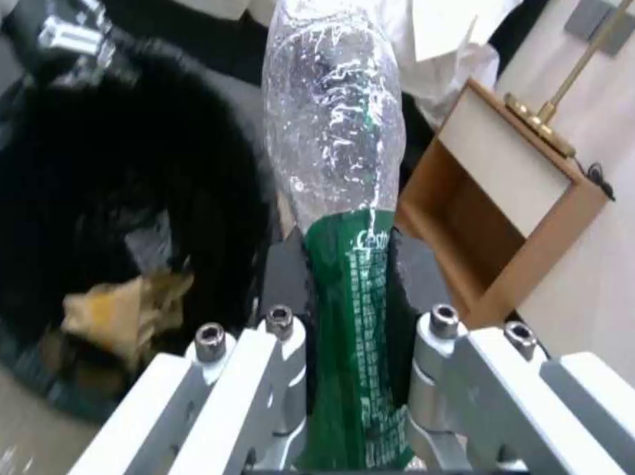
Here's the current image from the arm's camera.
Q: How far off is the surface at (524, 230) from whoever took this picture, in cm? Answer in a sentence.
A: In this image, the depth of the surface at (524, 230) is roughly 94 centimeters.
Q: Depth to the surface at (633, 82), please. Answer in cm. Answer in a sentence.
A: From the viewpoint of this photo, the surface at (633, 82) is 104 centimeters away.
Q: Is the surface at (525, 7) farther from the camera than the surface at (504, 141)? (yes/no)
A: Yes.
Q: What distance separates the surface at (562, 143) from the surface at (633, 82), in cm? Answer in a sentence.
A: Between the surface at (562, 143) and the surface at (633, 82), the distance is 29 centimeters.
